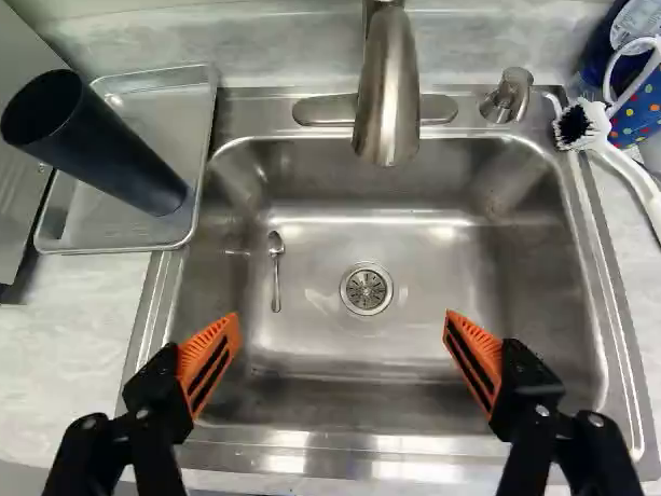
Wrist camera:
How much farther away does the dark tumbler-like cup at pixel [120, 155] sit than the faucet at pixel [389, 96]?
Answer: 100 mm
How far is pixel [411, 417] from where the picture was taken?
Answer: 323 mm
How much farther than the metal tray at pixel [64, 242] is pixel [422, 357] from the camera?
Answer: 99 mm
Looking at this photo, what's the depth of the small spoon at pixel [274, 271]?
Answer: 565 mm
